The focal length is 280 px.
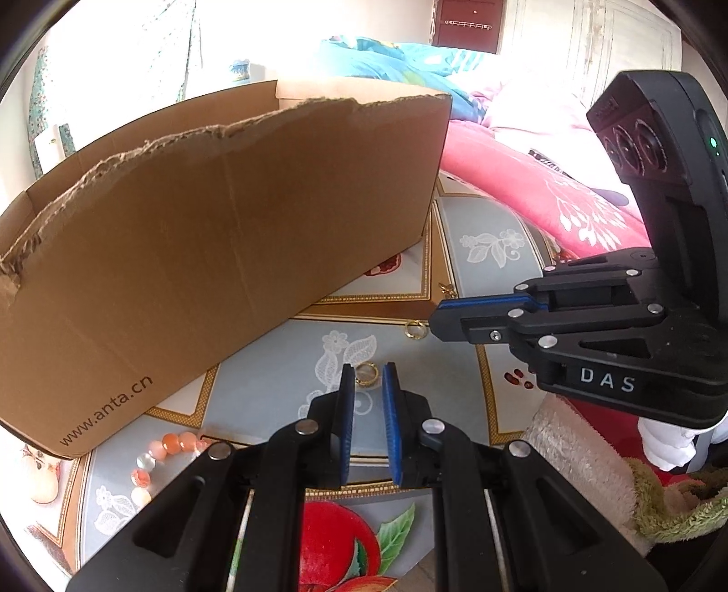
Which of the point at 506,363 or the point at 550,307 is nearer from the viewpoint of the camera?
the point at 550,307

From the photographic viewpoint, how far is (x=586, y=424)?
11.8 cm

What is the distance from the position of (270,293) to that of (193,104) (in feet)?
0.765

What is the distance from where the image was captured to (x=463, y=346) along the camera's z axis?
15.2 cm

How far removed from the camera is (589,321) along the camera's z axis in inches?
3.22

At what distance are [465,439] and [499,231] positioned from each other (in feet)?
0.668

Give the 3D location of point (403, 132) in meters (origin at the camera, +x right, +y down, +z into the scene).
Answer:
(0.020, -0.084, 0.126)

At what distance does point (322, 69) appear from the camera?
41.8 centimetres

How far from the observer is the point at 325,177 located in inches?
4.43

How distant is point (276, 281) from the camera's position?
13.0 centimetres

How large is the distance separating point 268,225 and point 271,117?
0.044 metres

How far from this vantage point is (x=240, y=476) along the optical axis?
6.2 centimetres

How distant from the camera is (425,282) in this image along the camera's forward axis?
7.29 inches

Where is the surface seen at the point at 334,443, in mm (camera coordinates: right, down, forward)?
(-9, 43, 73)

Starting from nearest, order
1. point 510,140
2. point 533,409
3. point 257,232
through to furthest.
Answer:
point 257,232 → point 533,409 → point 510,140

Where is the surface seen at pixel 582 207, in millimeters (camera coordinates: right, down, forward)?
(266, -112, 253)

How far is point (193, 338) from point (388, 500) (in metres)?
0.112

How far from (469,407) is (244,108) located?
330 mm

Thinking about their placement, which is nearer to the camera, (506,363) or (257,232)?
(257,232)

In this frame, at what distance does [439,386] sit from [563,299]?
7.9 cm

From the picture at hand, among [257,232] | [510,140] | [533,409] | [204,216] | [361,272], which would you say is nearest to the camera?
[204,216]

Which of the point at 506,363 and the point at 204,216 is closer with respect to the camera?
the point at 204,216

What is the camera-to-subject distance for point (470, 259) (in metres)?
0.204
